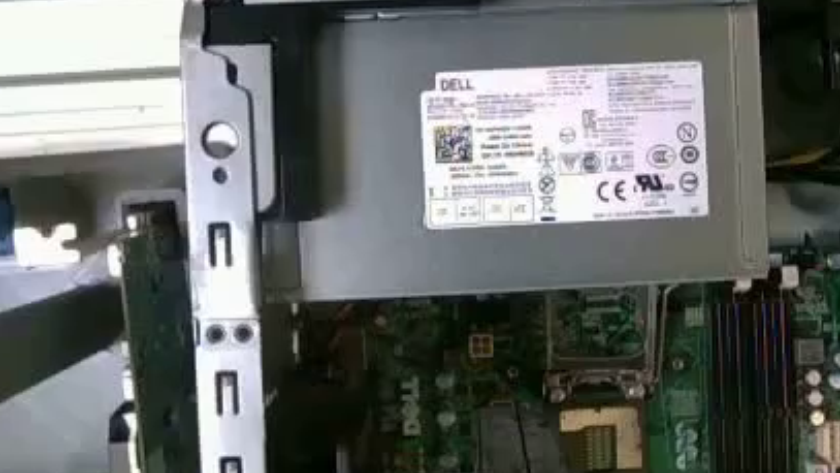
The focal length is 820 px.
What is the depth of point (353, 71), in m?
0.222
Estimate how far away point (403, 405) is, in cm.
36.6
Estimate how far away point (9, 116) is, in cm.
37.8
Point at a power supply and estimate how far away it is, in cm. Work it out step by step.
Location: (523, 174)
Edge pixels: (322, 157), (759, 137)
Apparent span = sqrt((759 - 322)^2 + (157 - 137)^2) = 437 px
True span: about 12.0 cm
Distance = focal length * true span / apparent span = 820 * 12.0 / 437 = 22.5 cm
